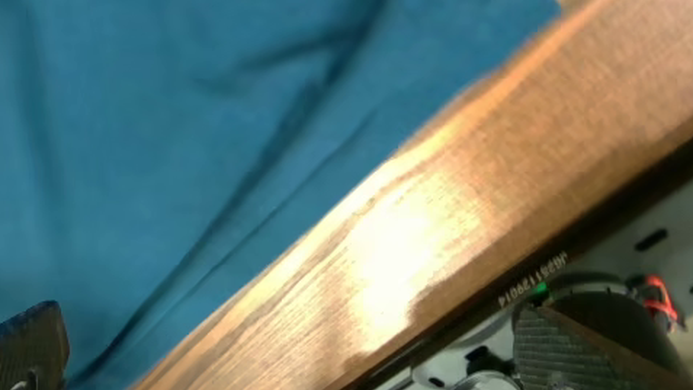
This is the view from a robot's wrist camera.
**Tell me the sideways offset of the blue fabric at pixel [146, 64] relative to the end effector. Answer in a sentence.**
The left-right offset of the blue fabric at pixel [146, 64] with respect to the end effector is 8.1 centimetres to the left.

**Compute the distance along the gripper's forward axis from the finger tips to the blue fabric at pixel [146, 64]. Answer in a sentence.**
The approach depth from the fingertips to the blue fabric at pixel [146, 64] is about 16.8 centimetres.

